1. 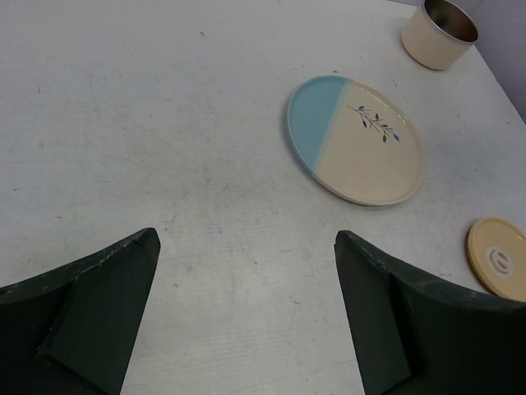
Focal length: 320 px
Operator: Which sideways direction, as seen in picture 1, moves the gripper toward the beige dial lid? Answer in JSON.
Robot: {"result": "right"}
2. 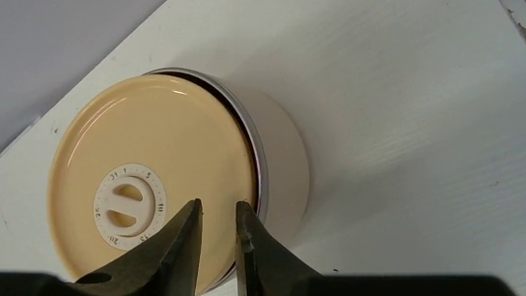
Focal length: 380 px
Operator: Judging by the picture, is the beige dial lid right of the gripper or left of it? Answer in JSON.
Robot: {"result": "left"}
